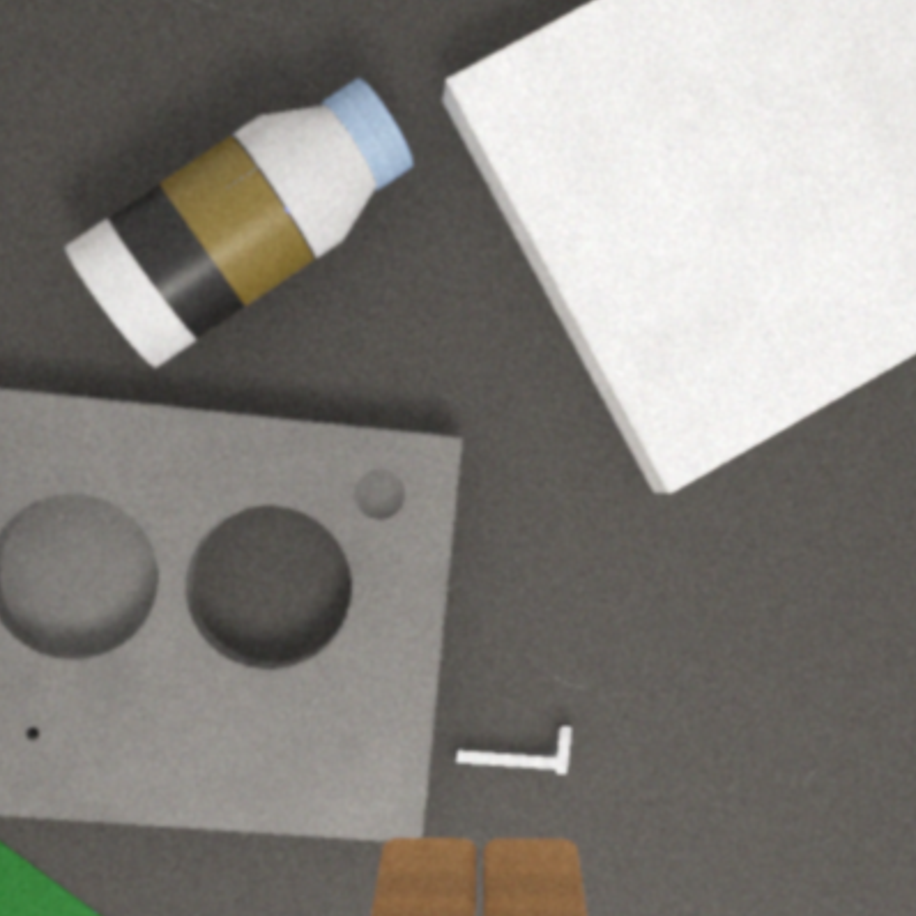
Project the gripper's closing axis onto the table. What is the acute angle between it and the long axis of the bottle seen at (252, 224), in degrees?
Around 36 degrees

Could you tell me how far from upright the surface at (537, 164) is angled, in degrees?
Around 90 degrees

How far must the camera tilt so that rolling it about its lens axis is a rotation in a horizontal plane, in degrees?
Around 4 degrees

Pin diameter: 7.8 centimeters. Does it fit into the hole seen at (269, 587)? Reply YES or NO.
NO

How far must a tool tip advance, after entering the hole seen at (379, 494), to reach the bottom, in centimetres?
Around 0.5 centimeters

